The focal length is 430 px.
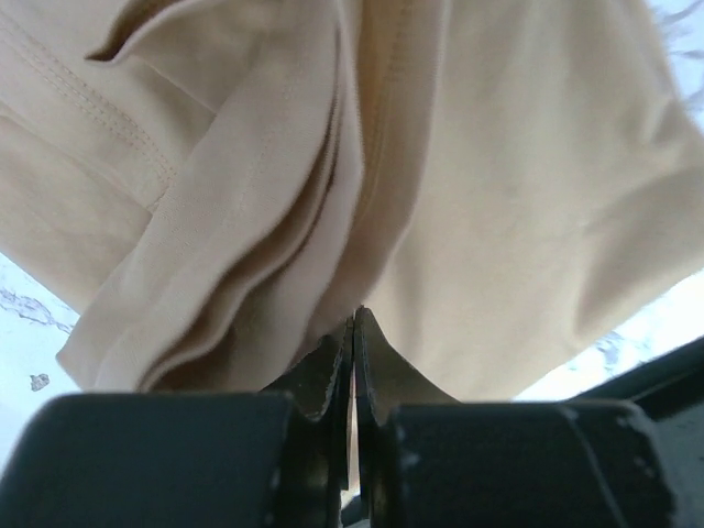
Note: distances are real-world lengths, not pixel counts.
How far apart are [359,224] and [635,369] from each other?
16.8cm

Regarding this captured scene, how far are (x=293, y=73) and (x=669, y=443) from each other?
10.37 inches

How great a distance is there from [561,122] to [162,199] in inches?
5.59

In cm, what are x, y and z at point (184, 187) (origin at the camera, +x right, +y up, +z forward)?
(-5.7, 2.6, 14.1)

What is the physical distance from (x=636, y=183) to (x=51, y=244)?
0.743 feet

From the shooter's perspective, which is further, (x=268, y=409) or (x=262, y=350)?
(x=262, y=350)

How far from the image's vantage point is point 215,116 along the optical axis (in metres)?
0.15

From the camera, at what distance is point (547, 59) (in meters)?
0.14

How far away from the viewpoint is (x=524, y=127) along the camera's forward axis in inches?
6.00

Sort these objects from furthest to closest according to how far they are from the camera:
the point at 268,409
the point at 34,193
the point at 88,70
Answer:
1. the point at 34,193
2. the point at 88,70
3. the point at 268,409

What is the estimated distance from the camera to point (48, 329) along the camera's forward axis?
0.19 metres

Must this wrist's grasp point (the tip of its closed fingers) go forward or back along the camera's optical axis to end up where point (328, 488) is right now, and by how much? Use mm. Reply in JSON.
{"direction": "back", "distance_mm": 89}

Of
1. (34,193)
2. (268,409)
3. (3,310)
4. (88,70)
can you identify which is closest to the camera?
(268,409)

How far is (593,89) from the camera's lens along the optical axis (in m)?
0.15

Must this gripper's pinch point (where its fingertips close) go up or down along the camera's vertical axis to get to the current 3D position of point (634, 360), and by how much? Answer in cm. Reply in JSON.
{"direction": "down", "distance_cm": 2.8}

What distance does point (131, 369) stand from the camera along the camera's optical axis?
142mm

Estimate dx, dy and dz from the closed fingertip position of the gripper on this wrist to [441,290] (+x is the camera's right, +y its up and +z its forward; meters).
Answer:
(0.035, 0.008, 0.024)

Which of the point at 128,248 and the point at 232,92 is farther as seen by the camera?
the point at 128,248

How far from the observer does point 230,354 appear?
0.517ft

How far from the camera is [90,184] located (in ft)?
0.52

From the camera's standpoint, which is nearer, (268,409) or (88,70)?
(268,409)

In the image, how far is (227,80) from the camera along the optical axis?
14.6 cm

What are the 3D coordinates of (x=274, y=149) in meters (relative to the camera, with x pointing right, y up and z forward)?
(-0.027, 0.037, 0.137)

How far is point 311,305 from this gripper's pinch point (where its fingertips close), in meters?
0.01

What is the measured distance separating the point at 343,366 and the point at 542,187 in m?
0.11

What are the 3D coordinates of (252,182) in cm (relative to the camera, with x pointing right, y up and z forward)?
(-3.4, 2.7, 13.8)

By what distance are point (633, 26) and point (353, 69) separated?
94 mm
